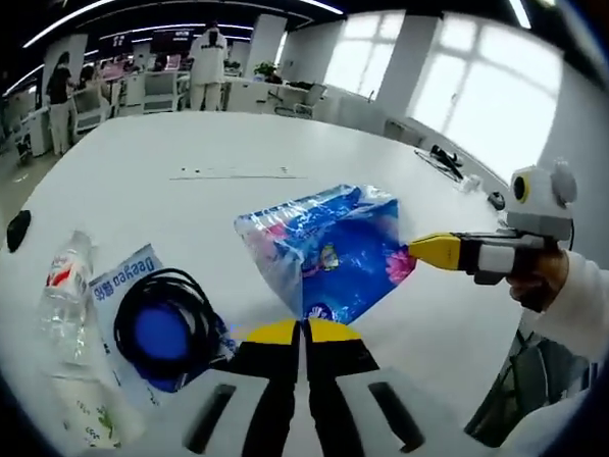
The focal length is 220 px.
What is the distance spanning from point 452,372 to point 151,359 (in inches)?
14.14

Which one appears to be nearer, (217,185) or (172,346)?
(172,346)

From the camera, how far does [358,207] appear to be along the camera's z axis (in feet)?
0.588

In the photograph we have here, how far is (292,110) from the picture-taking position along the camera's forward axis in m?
2.780

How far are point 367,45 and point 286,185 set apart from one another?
3997 mm

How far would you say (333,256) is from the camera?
15.3cm

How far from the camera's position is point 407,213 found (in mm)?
496

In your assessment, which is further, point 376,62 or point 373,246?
point 376,62

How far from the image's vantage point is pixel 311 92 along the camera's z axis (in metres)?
2.776

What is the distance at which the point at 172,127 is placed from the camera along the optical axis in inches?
22.61

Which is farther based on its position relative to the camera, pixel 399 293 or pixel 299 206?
pixel 399 293

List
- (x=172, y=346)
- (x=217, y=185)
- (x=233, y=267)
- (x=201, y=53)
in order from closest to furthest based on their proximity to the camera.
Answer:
(x=172, y=346), (x=233, y=267), (x=217, y=185), (x=201, y=53)

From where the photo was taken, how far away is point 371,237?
17.2 centimetres

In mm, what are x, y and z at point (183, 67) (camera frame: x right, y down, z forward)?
(-1473, -1943, 1751)

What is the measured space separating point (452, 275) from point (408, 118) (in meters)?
2.662

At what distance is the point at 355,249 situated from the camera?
0.163 m

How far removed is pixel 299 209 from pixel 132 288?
19.1 cm

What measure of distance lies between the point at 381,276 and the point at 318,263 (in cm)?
5.7

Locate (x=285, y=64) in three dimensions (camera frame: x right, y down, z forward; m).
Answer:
(-0.557, -4.768, 4.944)

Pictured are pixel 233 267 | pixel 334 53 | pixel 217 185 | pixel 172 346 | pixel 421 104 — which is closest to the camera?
pixel 172 346

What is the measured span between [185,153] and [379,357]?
56.0 cm

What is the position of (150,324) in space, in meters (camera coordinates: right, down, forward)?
(-0.149, 0.095, 0.154)

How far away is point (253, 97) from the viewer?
2642 mm
